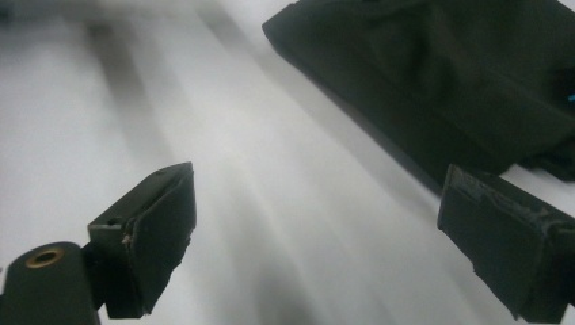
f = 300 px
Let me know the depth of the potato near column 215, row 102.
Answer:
I can't spot any potato.
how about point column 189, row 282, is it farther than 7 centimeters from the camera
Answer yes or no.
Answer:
Yes.
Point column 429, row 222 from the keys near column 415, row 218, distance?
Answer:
I can't find the keys in this picture.
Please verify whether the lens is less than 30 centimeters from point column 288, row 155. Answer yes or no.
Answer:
Yes.
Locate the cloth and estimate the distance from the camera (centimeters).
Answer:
column 441, row 75, 15.9 centimeters
